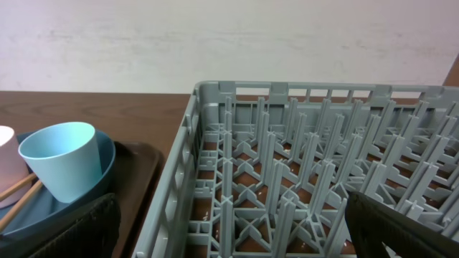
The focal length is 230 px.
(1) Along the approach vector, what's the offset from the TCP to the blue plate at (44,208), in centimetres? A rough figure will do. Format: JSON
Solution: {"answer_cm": 15}
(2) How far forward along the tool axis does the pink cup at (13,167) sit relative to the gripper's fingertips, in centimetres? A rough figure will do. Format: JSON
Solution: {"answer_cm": 16}
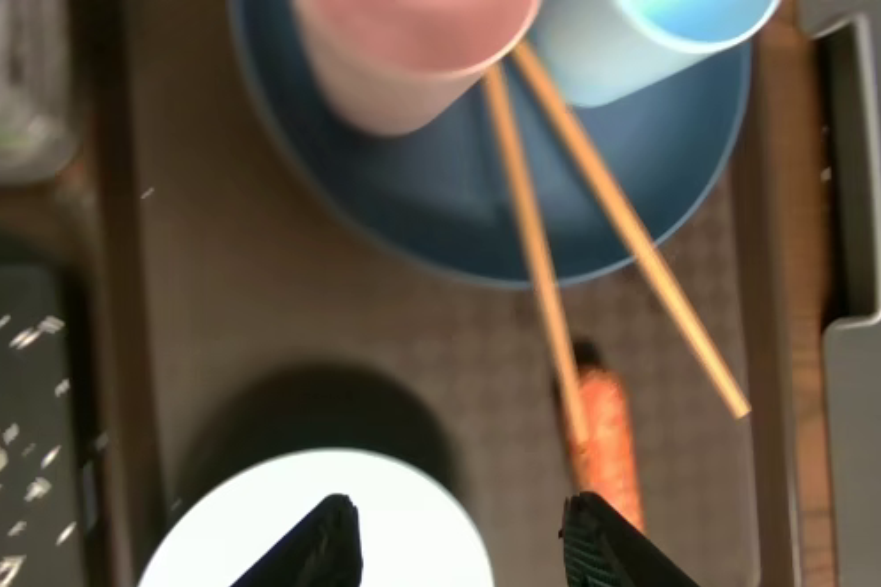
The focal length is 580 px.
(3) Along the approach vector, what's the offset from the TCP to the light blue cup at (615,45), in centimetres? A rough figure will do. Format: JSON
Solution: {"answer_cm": 15}
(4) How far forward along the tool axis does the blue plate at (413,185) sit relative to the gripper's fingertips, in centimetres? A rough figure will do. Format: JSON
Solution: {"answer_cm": 18}
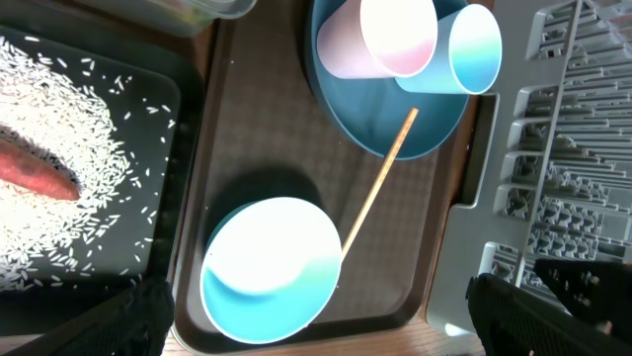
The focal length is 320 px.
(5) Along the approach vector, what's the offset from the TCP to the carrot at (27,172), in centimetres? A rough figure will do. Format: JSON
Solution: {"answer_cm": 10}
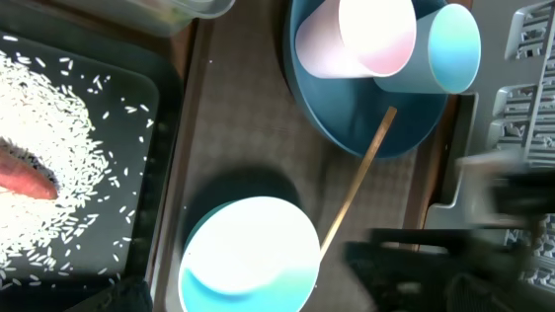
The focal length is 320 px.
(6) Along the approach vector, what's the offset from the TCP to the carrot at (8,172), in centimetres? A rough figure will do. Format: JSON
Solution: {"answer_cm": 10}
